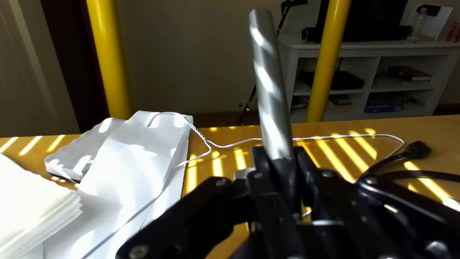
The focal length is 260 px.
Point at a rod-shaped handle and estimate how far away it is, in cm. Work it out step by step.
Location: (271, 90)
Opposite edges: (256, 85), (283, 82)
Size in pixels = sqrt((283 - 256)^2 + (85 - 82)^2) = 27 px
Physical size: about 1.6 cm
Distance from the camera = focal length * physical size / size in pixels = 260 * 1.6 / 27 = 15.4 cm
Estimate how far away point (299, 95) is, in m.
1.804
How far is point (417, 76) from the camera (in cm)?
184.0
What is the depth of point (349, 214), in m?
0.092
